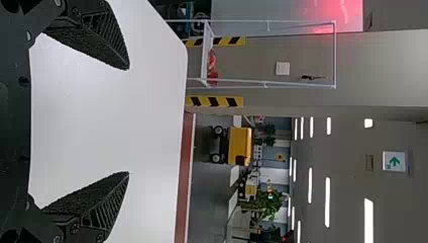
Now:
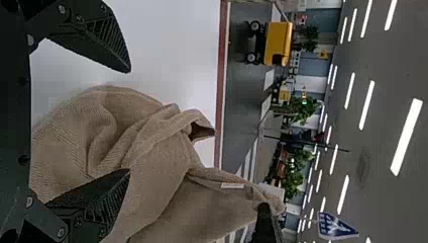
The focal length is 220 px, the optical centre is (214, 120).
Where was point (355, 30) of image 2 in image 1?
[305, 131]
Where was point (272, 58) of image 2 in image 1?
[235, 159]
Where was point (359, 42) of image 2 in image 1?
[310, 141]
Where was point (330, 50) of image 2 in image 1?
[287, 144]
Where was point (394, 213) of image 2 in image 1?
out of view
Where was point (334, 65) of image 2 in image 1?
[293, 158]
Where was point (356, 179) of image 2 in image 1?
out of view
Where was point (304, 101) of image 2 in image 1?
[270, 195]
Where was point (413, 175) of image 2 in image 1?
out of view
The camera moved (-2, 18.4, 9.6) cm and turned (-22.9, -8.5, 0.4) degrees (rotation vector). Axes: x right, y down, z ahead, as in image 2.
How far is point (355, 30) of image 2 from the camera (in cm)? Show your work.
Same point in image 1: (305, 131)
Lens distortion: small
Without the rotation = (305, 131) rotated by (22.9, 8.5, -0.4) degrees = (354, 36)
Shift in y = 36 − 30 = 6 px, too small to triangulate
Depth ≈ 841.4 cm
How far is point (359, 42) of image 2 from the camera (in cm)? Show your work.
Same point in image 1: (310, 141)
Lens distortion: small
Without the rotation = (310, 141) rotated by (22.9, 8.5, -0.4) degrees = (358, 48)
Shift in y = 48 − 42 = 6 px, too small to triangulate
Depth ≈ 743.1 cm
